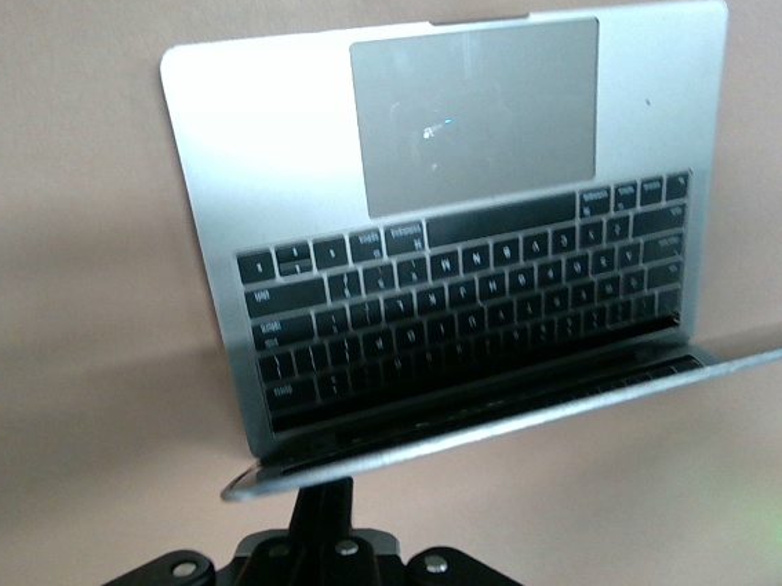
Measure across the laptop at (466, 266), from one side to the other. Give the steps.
True size ≈ 22.4 cm
Edges: (442, 23), (483, 438)
Size in the image = √((483 - 442)² + (438 - 23)²) = 417 px
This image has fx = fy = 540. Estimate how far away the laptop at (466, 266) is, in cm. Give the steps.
Depth = focal length · true size / size in the image = 540 · 22.4 / 417 = 29.0 cm
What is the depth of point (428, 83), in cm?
26.0
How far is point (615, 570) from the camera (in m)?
0.431
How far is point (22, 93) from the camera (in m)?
0.221
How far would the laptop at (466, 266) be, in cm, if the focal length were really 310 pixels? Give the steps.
Depth = focal length · true size / size in the image = 310 · 22.4 / 417 = 16.7 cm
